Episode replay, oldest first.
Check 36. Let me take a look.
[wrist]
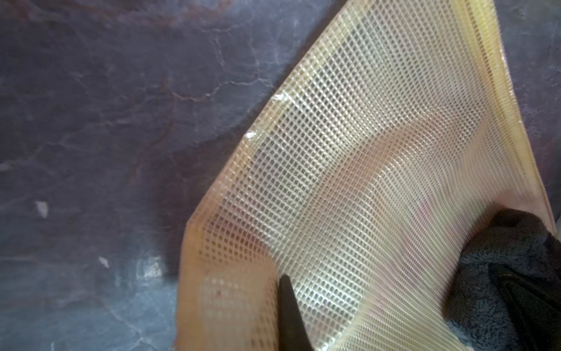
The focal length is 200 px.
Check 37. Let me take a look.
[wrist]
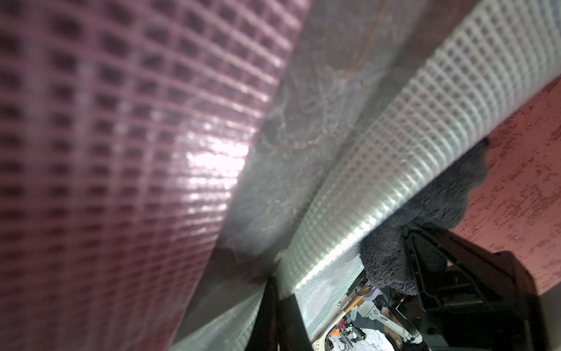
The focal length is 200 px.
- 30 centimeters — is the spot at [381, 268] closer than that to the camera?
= yep
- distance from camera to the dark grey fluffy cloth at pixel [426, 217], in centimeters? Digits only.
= 16.9
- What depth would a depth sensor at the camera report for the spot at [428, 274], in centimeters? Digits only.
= 18.2
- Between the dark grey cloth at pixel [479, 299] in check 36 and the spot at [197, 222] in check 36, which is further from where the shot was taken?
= dark grey cloth at pixel [479, 299] in check 36
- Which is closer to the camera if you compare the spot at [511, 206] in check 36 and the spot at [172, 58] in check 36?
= spot at [172, 58] in check 36
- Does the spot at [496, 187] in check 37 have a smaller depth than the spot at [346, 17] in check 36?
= nope
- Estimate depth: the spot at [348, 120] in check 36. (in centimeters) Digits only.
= 10.0
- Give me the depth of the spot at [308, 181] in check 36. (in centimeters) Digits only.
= 10.3
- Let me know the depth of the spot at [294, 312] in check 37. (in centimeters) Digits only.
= 7.0
